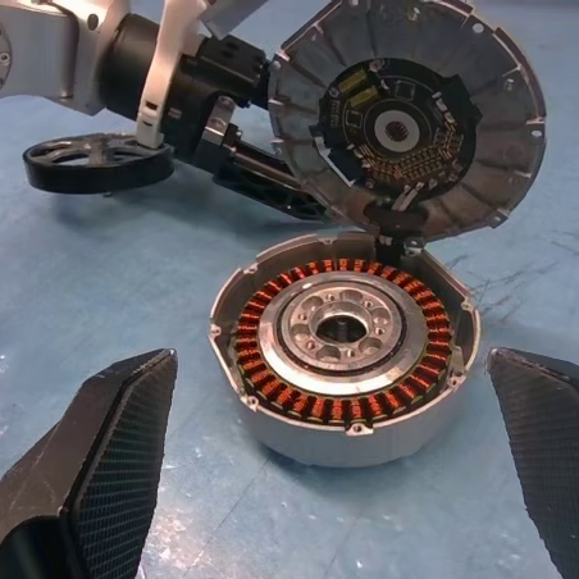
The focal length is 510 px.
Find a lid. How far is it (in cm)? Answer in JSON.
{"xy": [406, 105], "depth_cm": 16.5}
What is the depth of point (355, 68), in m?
0.162
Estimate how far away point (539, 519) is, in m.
0.088
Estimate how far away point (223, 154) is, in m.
0.257
